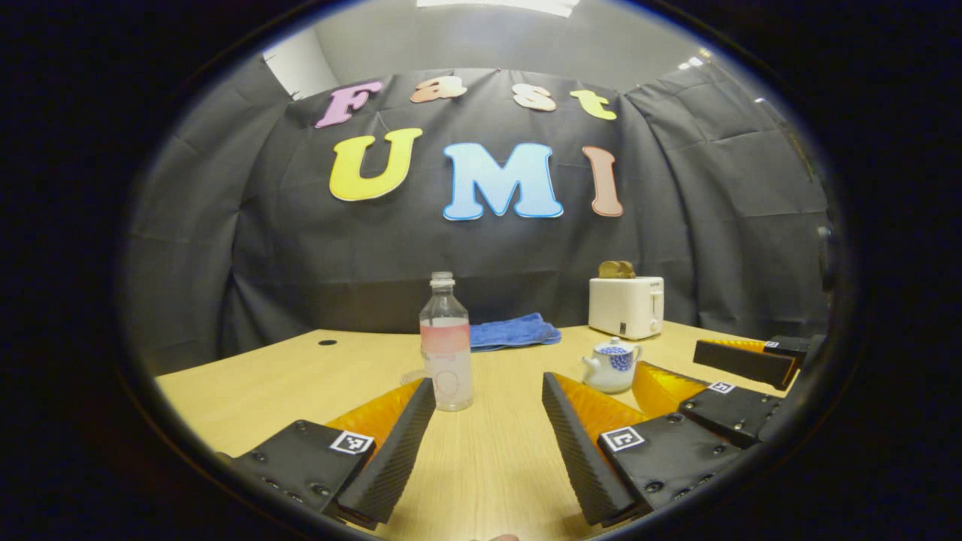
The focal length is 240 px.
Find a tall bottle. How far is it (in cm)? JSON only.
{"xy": [446, 331], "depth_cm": 28.5}
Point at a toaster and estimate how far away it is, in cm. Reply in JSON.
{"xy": [626, 299], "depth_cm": 52.4}
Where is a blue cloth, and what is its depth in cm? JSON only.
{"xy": [522, 331], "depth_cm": 62.4}
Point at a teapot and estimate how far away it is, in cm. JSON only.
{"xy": [609, 365], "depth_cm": 28.5}
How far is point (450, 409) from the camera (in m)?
0.284
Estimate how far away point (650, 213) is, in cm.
75.7
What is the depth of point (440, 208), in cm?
72.6
